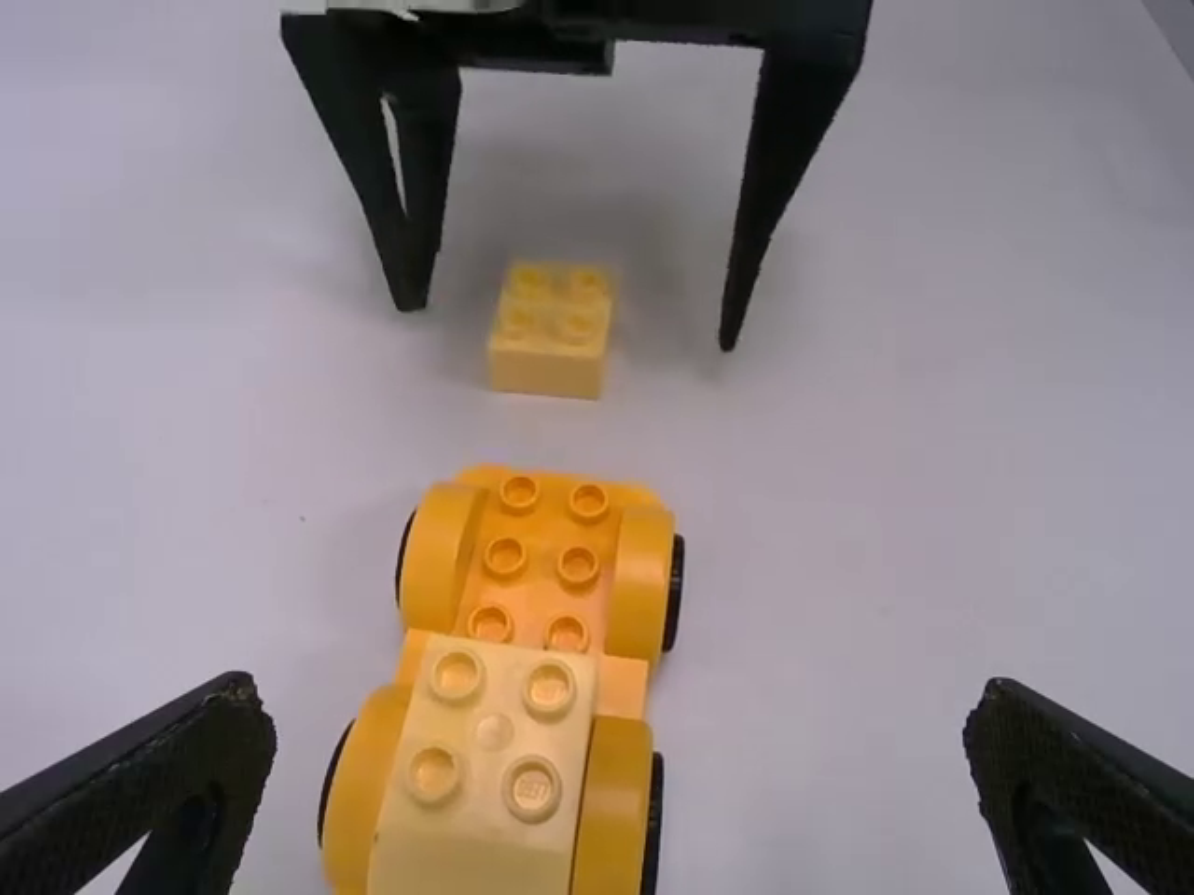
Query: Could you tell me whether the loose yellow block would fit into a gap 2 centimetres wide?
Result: No.
